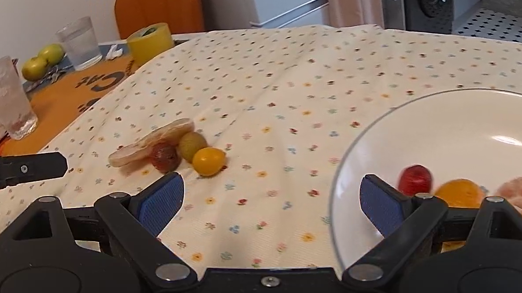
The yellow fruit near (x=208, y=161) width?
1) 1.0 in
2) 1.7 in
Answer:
1
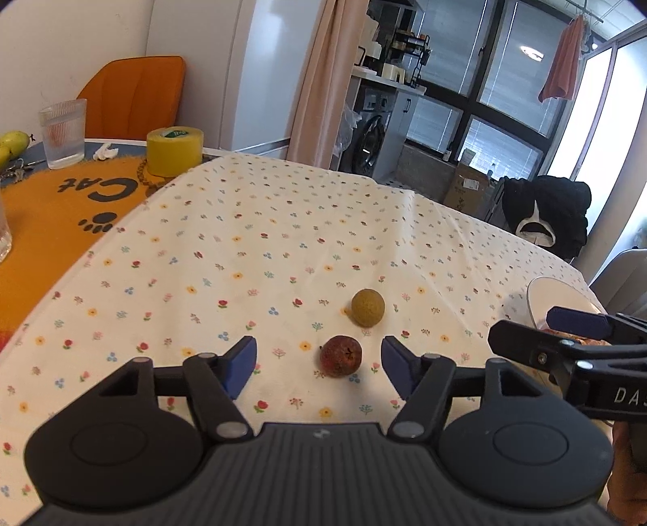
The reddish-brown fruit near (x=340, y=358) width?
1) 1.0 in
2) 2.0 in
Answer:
1
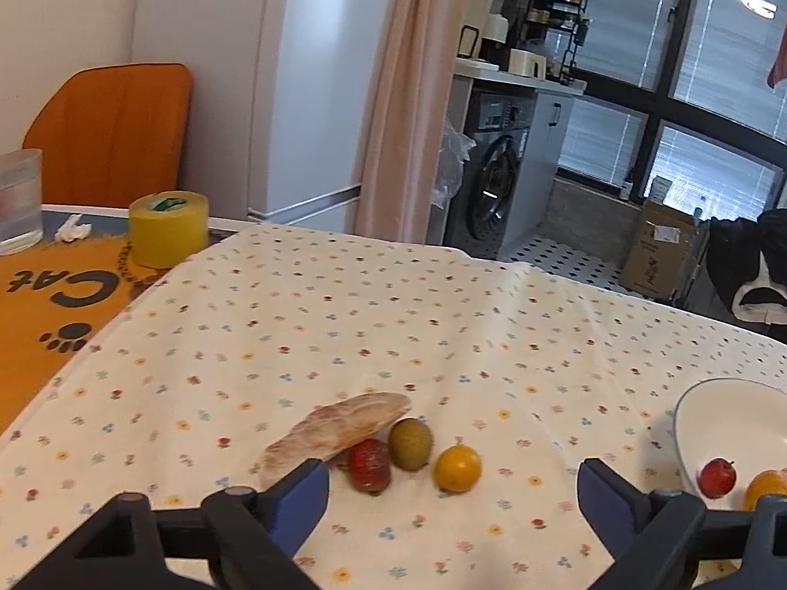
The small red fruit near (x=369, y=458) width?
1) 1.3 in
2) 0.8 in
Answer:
2
